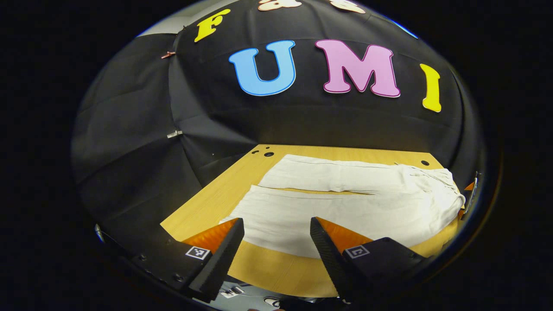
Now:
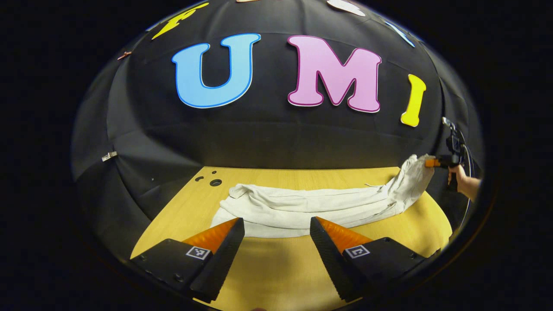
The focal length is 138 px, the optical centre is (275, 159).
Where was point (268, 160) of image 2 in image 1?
[312, 138]
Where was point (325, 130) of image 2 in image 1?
[356, 112]
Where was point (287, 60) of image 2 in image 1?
[317, 59]
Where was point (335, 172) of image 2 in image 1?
[368, 151]
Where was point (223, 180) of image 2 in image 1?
[275, 152]
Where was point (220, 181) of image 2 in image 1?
[272, 153]
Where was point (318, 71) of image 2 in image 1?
[343, 66]
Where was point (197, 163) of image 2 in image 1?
[253, 141]
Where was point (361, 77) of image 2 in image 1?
[378, 68]
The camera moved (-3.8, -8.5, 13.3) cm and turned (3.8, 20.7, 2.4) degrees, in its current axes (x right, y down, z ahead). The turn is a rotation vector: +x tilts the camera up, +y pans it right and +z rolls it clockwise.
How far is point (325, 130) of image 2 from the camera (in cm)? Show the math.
Match in image 1: (356, 112)
Lens distortion: too large to triangulate
Depth ≈ 46.4 cm
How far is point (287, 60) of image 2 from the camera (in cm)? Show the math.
Match in image 1: (317, 59)
Lens distortion: too large to triangulate
Depth ≈ 31.7 cm
